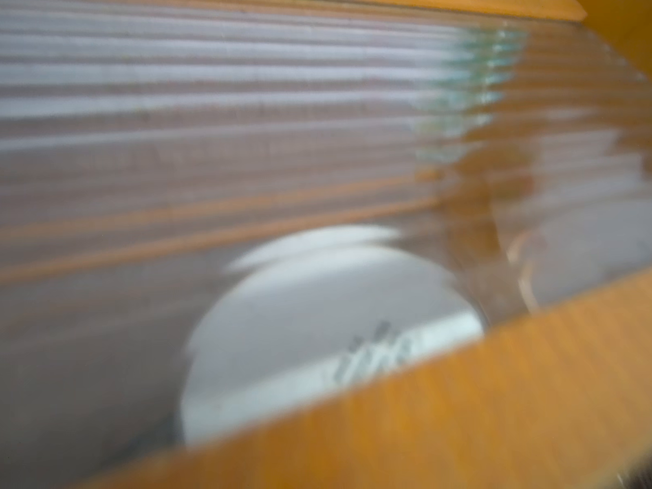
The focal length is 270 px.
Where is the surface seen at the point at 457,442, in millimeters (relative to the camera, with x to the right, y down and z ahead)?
(15, 21, 31)

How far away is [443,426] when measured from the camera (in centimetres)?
3.1

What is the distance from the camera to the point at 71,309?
0.184ft

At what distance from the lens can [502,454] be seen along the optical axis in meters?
0.031

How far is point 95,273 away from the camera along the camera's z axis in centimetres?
6.0

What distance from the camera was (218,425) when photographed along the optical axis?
57 millimetres

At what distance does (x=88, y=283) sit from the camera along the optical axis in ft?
0.194

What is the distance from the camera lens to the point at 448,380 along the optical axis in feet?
0.094

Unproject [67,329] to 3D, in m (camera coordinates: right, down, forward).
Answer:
(-0.049, 0.015, 0.054)

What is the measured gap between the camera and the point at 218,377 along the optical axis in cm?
5.9

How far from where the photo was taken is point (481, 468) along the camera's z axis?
0.031 metres
